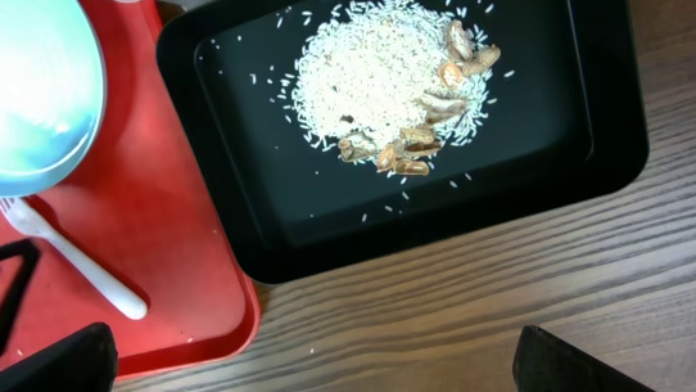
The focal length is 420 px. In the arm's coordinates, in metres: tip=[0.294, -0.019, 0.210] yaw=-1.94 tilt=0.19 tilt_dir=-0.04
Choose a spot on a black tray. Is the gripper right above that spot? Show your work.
Black tray: at (559, 149)
Going straight down, the gripper lands at: (335, 167)
Offset right in the picture ≈ 0.155 m
Offset up in the picture ≈ 0.016 m
Picture right, in the arm's axes = (cos(yaw), sin(yaw)) = (cos(-1.94), sin(-1.94)) = (-0.361, -0.933)
Picture up, in the arm's axes = (-sin(yaw), cos(yaw)) = (0.933, -0.361)
Move = offset right × picture right + offset up × picture up = 0.155 × (-0.361, -0.933) + 0.016 × (0.933, -0.361) = (-0.041, -0.150) m
Goal = tip + move = (0.294, -0.019) + (-0.041, -0.150) = (0.253, -0.169) m
Distance to move = √((-0.041)² + (-0.150)²) = 0.156 m
Lined up (within 0.02 m)? 0.156 ≥ 0.02, so no
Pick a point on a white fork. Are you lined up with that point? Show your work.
White fork: at (28, 222)
Going straight down, the gripper lands at: (335, 167)
Offset right in the picture ≈ -0.246 m
Offset up in the picture ≈ -0.050 m
Picture right, in the arm's axes = (cos(yaw), sin(yaw)) = (cos(-1.94), sin(-1.94)) = (-0.361, -0.933)
Picture up, in the arm's axes = (-sin(yaw), cos(yaw)) = (0.933, -0.361)
Move = offset right × picture right + offset up × picture up = -0.246 × (-0.361, -0.933) + (-0.050) × (0.933, -0.361) = (0.042, 0.248) m
Goal = tip + move = (0.294, -0.019) + (0.042, 0.248) = (0.336, 0.229) m
Distance to move = √(0.042² + 0.248²) = 0.252 m
Lined up (within 0.02 m)? 0.252 ≥ 0.02, so no
